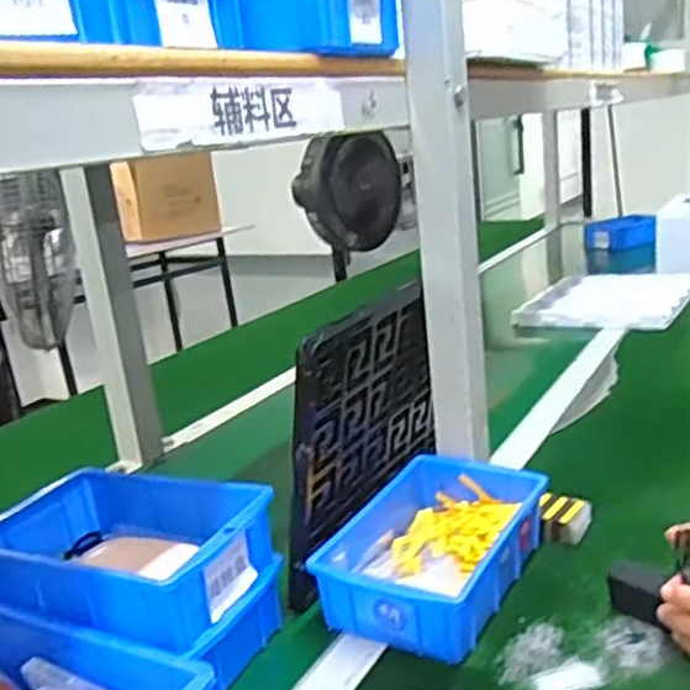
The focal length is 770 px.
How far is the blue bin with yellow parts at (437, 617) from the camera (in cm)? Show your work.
Edges: (311, 556), (498, 611)
Physical span ≈ 16.9 cm
Span in the image = √((498 − 311)² + (611 − 556)²) = 195 px
Depth = focal length × physical span / span in the image = 770 × 16.9 / 195 = 66.7 cm
